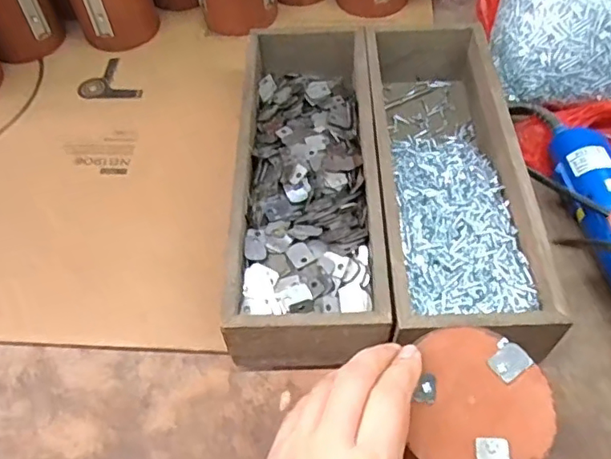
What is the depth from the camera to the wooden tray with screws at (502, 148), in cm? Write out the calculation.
Edge pixels: (470, 25), (500, 334)
True size parallel to the image plane ≈ 23.2 cm
Apparent size = √((500 - 470)² + (334 - 25)²) = 310 px
Focal length ≈ 570 px
Distance from the camera = focal length × true size / apparent size = 570 × 23.2 / 310 = 42.7 cm
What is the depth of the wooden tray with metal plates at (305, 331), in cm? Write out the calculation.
Edge pixels: (301, 29), (307, 366)
True size parallel to the image plane ≈ 25.8 cm
Apparent size = √((307 - 301)² + (366 - 29)²) = 337 px
Distance from the camera = focal length × true size / apparent size = 570 × 25.8 / 337 = 43.6 cm
